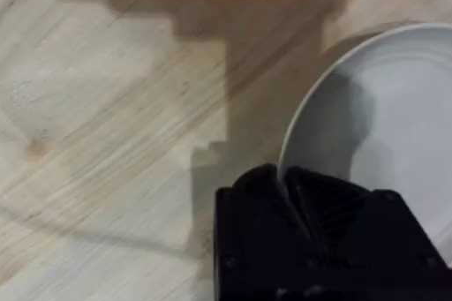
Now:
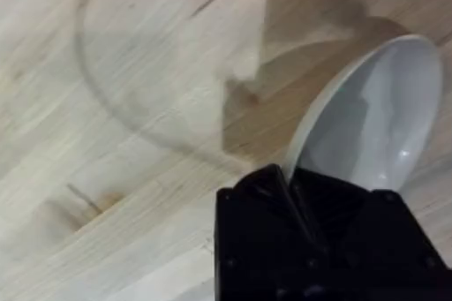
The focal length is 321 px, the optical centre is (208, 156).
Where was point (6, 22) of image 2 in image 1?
out of view
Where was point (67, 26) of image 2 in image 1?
out of view
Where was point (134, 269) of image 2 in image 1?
out of view
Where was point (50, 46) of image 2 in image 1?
out of view
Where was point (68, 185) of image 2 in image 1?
out of view
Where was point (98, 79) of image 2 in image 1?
out of view
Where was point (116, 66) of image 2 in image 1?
out of view
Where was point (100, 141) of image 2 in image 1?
out of view
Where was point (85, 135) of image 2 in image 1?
out of view
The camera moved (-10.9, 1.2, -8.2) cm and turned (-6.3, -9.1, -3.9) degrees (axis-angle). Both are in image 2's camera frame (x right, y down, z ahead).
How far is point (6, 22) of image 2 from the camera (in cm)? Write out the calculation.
Same point in image 1: out of view, so can't triangulate
Depth: about 27.0 cm
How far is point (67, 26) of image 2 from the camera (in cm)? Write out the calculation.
Same point in image 1: out of view, so can't triangulate
Depth: about 26.9 cm
